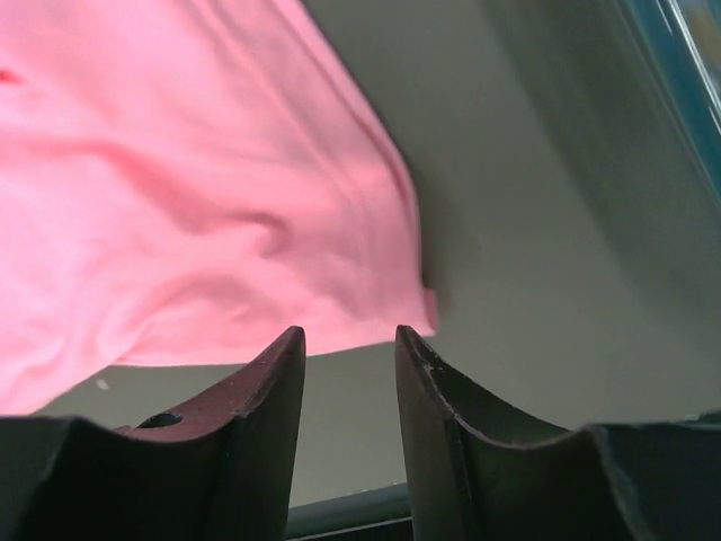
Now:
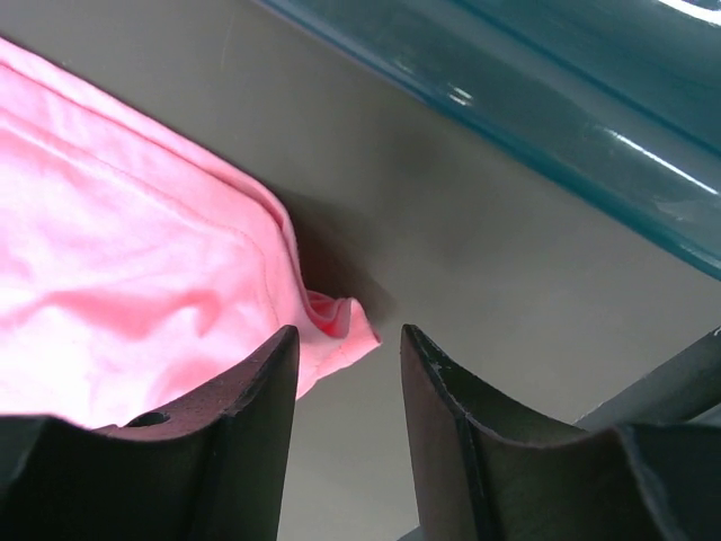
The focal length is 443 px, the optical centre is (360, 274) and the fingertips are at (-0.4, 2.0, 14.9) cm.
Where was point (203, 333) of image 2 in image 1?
[265, 255]
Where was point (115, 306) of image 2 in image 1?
[168, 186]
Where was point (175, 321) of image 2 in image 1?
[240, 232]
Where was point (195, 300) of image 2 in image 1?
[269, 222]
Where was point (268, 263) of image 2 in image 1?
[375, 229]
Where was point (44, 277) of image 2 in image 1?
[125, 129]
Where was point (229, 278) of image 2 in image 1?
[320, 220]
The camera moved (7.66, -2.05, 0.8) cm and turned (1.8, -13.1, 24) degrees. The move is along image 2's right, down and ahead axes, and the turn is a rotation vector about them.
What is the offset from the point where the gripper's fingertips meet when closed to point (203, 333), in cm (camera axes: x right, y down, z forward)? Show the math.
In image 1: (265, 255)
Lens distortion: small
Corrected for the turn = (265, 255) rotated by (-1.8, 13.1, -24) degrees = (368, 288)
Shift in x = 368 − 203 = 165 px
Pixels from centre = 368 − 360 = 8 px
Depth = (focal length × move right − pixels from centre × move ahead) / shift = (443 × 7.66 − 8 × 0.8) / 165 = (3393.38 − 6.4) / 165 = 3386.98 / 165 = 20.5 cm
Right of the camera = (x − centre x) × depth / focal length = (203 − 360) × 20.5 / 443 = -7.3 cm
Down from the camera = (y − centre y) × depth / focal length = (333 − 274) × 20.5 / 443 = 2.7 cm
Offset = (right, down, depth) − fingertips = (-7.3, 2.7, 20.5) − (-0.4, 2.0, 14.9) = (-6.9, 0.7, 5.6) cm
Between the fingers? no
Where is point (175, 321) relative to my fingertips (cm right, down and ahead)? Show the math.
In image 1: (240, 232)
Lens distortion: small
Corrected for the turn = (240, 232) rotated by (-1.8, 13.1, -24) degrees = (338, 277)
Shift in x = 338 − 175 = 163 px
Pixels from centre = 338 − 360 = -22 px
Depth = (focal length × move right − pixels from centre × move ahead) / shift = (443 × 7.66 − (-22) × 0.8) / 163 = (3393.38 − (-17.6)) / 163 = 3410.98 / 163 = 20.9 cm
Right of the camera = (x − centre x) × depth / focal length = (175 − 360) × 20.9 / 443 = -8.7 cm
Down from the camera = (y − centre y) × depth / focal length = (321 − 274) × 20.9 / 443 = 2.2 cm
Offset = (right, down, depth) − fingertips = (-8.7, 2.2, 20.9) − (-0.4, 2.0, 14.9) = (-8.3, 0.2, 6.0) cm
Between the fingers? no
